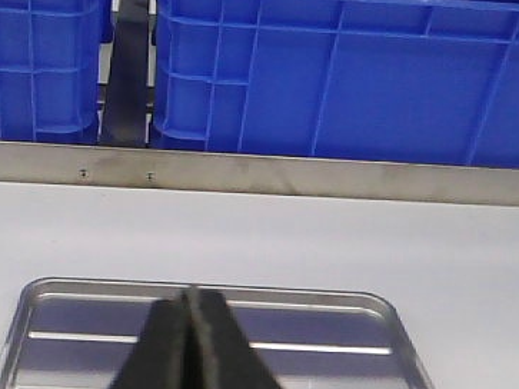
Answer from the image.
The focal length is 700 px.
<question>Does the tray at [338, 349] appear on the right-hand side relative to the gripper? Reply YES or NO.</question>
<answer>YES</answer>
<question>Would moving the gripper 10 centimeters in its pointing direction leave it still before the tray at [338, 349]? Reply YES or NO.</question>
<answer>YES</answer>
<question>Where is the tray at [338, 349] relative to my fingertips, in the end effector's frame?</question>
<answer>right: 9.2 centimeters, down: 18.6 centimeters, forward: 25.8 centimeters</answer>
